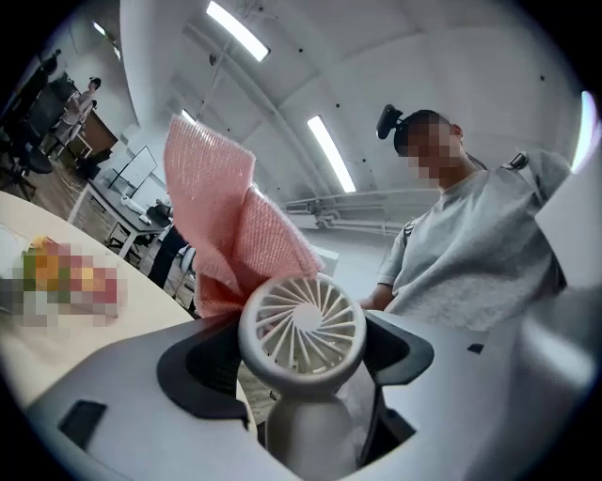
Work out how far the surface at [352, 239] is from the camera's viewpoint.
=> From the viewpoint of this photo, the surface at [352, 239] is 326.7 cm away.
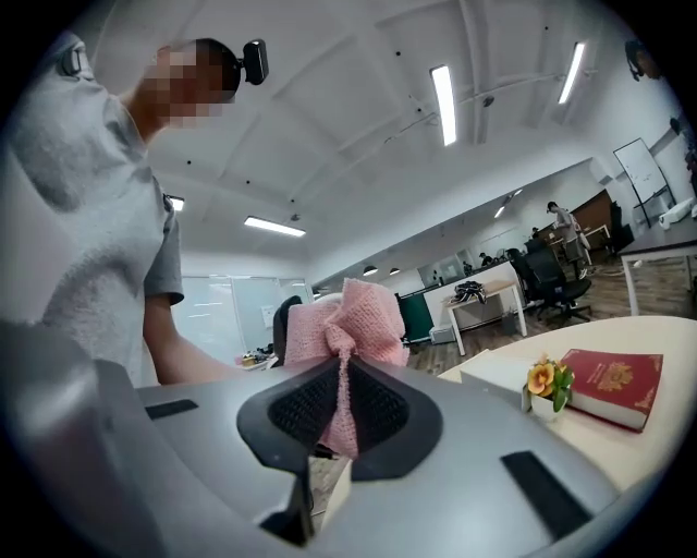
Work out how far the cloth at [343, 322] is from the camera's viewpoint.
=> From the viewpoint of this photo, the cloth at [343, 322] is 11.9 cm away.
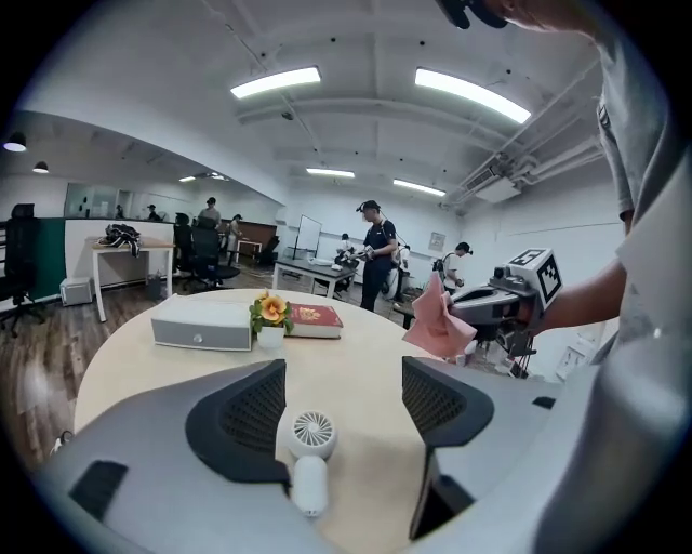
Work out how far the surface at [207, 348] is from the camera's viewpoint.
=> From the viewpoint of this photo, the surface at [207, 348] is 29.8 cm away.
